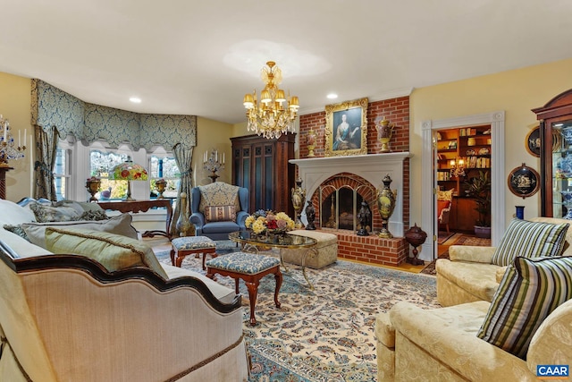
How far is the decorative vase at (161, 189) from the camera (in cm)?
548.4
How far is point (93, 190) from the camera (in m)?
4.543
